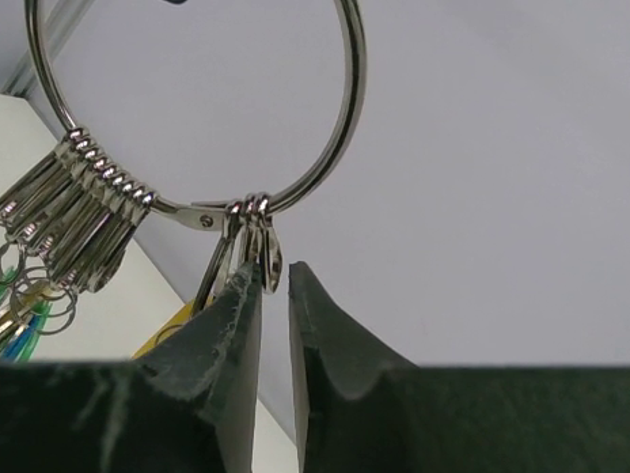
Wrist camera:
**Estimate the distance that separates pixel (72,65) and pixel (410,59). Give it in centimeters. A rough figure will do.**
54

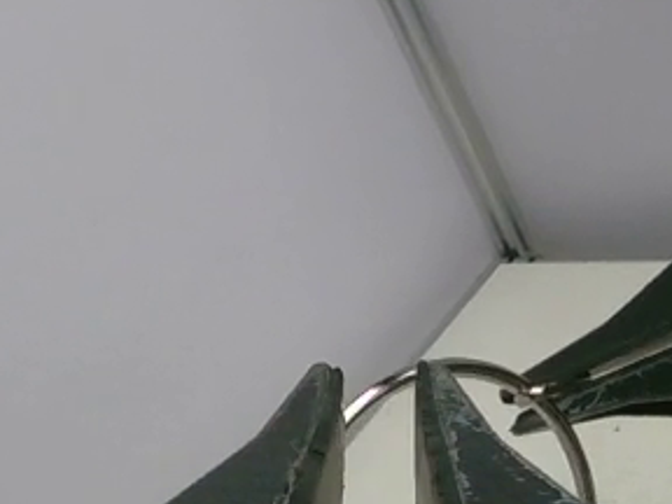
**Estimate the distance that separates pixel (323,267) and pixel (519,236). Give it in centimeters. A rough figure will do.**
27

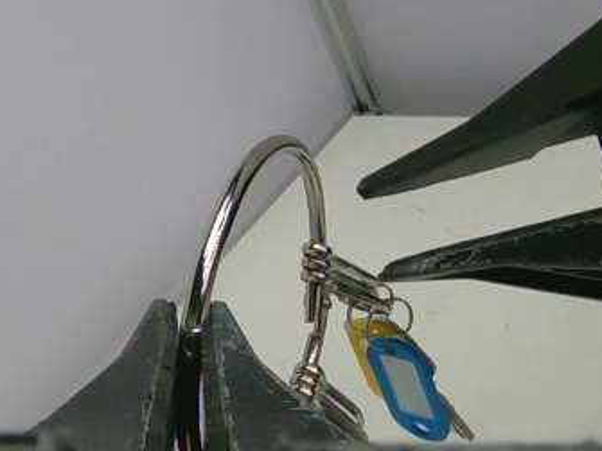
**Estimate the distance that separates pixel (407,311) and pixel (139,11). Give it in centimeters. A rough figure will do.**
42

